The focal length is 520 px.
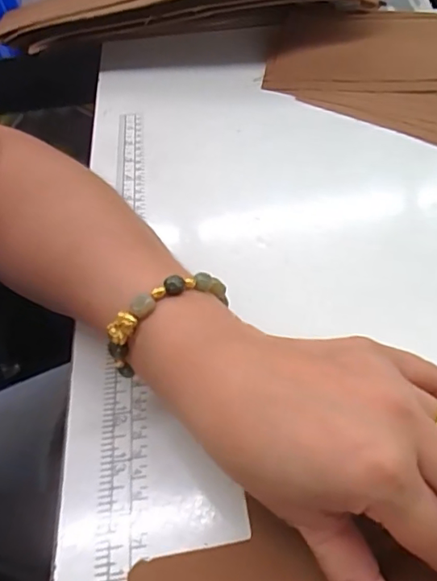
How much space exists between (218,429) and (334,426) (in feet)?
0.156

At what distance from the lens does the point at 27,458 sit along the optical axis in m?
0.413

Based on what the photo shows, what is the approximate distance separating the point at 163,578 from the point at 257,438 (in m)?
0.079

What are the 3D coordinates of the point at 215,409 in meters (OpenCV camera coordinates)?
(-0.001, 0.048, 0.219)

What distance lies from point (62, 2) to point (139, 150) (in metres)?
0.224

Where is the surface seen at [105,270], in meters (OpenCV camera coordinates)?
(-0.060, -0.012, 0.277)

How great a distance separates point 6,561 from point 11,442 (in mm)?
82

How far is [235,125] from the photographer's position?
0.447m

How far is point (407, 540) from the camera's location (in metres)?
0.203

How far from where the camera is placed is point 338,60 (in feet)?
1.603

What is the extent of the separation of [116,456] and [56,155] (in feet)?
0.621

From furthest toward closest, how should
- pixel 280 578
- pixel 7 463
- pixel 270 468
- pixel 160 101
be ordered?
pixel 160 101 → pixel 7 463 → pixel 280 578 → pixel 270 468

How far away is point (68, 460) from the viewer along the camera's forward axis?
27.2 centimetres

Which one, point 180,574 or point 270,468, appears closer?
point 270,468

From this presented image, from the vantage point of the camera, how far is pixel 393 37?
499mm

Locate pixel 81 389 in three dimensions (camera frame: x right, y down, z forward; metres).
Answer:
(-0.076, 0.053, 0.297)

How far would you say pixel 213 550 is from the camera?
0.789 ft

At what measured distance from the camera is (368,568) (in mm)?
215

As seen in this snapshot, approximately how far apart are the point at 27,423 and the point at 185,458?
216 millimetres

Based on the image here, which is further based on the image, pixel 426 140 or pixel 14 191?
pixel 426 140

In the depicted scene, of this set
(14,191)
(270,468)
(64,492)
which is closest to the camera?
(270,468)

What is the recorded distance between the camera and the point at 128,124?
465mm

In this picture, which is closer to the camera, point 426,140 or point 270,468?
point 270,468
